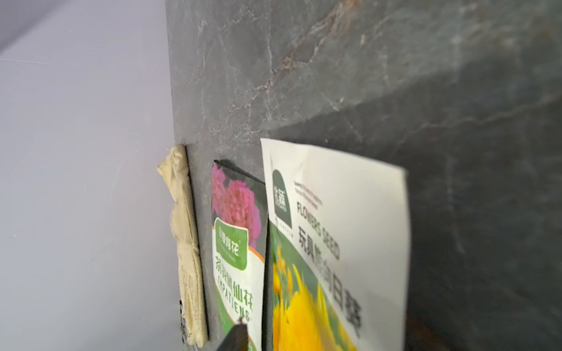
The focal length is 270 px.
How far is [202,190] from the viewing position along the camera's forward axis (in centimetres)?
29.6

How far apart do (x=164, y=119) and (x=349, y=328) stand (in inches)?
18.71

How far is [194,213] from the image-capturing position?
1.153 ft

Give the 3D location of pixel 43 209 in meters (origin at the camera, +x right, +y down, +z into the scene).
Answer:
(-0.370, 0.050, 0.447)

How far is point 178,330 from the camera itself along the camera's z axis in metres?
0.55

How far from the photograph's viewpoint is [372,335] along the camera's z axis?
0.265 ft

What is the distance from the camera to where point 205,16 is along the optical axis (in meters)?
0.22

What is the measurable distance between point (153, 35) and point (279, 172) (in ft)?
1.45

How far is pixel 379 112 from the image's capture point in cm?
7.8

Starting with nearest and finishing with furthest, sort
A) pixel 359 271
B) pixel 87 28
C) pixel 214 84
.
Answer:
pixel 359 271, pixel 214 84, pixel 87 28

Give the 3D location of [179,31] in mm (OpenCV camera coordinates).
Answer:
(-108, -144, 309)

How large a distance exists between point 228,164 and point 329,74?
12.1cm

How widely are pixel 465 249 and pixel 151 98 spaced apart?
0.51 m

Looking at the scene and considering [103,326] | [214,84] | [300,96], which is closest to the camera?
[300,96]

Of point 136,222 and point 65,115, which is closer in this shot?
point 65,115

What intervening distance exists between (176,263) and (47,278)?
19.2 centimetres

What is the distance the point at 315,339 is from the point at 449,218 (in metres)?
0.08

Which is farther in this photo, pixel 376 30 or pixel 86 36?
pixel 86 36

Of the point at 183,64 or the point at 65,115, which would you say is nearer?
the point at 183,64

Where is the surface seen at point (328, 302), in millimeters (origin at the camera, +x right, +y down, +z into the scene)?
(18, 45, 101)

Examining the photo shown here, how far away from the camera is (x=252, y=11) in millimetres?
147

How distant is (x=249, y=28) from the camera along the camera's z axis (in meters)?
0.15

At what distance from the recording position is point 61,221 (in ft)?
1.50
